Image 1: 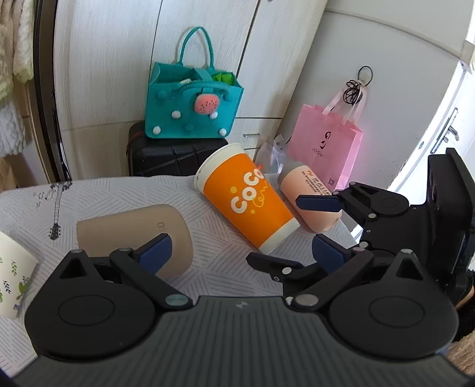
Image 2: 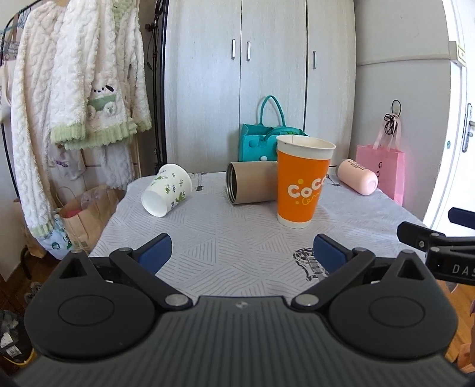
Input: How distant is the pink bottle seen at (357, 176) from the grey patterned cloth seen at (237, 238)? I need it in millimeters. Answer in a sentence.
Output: The estimated distance from the pink bottle seen at (357, 176) to the grey patterned cloth seen at (237, 238) is 324 mm.
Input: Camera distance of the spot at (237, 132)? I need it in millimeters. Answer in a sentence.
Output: From the look of it, the spot at (237, 132) is 1022 mm from the camera.
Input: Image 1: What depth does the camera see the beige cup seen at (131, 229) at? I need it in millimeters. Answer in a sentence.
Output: The depth of the beige cup seen at (131, 229) is 167 mm.
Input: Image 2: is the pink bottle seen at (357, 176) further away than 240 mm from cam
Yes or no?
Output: yes
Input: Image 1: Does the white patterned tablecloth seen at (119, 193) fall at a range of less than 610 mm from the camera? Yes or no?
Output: yes
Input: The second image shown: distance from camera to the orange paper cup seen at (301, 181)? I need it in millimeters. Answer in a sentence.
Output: Relative to the camera, the orange paper cup seen at (301, 181) sits at a depth of 301 mm.
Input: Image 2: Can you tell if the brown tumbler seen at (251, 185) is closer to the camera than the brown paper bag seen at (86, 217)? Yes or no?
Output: yes
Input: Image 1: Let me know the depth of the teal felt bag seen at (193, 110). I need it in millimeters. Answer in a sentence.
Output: The teal felt bag seen at (193, 110) sits 622 mm from the camera.
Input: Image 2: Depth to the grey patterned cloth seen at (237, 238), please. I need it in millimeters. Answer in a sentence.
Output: Measured from the camera, the grey patterned cloth seen at (237, 238) is 308 mm away.
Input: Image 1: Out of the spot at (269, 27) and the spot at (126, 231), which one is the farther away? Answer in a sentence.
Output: When the spot at (269, 27) and the spot at (126, 231) are compared by camera distance, the farther is the spot at (269, 27).
